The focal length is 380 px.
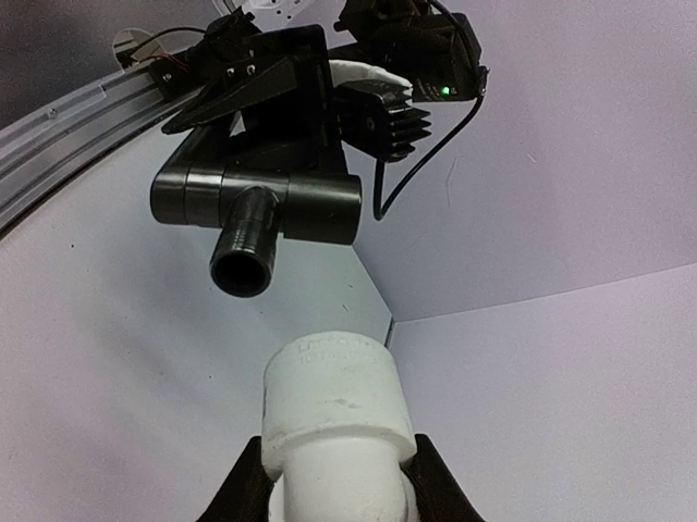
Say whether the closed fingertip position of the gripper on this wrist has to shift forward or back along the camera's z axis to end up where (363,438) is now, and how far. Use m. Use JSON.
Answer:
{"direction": "back", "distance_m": 0.021}

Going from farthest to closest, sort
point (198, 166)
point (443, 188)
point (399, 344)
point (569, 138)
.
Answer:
point (399, 344)
point (443, 188)
point (569, 138)
point (198, 166)

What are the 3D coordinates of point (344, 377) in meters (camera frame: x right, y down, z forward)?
(0.001, 0.026, 0.083)

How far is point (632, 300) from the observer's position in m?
0.709

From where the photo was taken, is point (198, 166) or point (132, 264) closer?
point (198, 166)

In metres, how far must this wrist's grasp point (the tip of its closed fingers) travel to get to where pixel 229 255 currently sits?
0.066

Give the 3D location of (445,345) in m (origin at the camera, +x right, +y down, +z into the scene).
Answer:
(0.269, 0.213, 0.919)

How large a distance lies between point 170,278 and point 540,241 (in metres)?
0.761

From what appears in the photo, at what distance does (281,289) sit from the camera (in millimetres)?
647

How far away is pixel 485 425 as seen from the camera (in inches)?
27.10

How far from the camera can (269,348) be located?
23.27 inches

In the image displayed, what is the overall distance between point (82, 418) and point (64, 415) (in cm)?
2.1

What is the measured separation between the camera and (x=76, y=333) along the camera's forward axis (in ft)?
1.087

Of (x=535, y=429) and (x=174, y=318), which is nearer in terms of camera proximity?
(x=174, y=318)

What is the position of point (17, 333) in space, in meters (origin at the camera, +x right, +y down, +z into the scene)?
(-0.321, 0.071, 0.273)

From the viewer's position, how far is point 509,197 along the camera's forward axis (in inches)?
29.08

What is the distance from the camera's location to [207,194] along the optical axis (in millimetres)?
137

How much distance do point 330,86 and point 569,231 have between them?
0.742 m

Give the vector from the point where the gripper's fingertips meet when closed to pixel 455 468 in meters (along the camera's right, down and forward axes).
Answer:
(0.225, 0.357, 0.548)

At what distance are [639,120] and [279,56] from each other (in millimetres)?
728

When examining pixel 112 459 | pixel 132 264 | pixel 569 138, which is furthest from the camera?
pixel 569 138

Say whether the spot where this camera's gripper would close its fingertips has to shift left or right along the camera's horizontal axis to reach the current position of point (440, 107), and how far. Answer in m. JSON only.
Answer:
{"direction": "right", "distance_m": 0.188}

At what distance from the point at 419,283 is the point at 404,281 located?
1.59 inches

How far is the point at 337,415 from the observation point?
0.241 ft

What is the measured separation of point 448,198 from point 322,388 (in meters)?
0.759

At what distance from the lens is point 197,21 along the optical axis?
562 millimetres
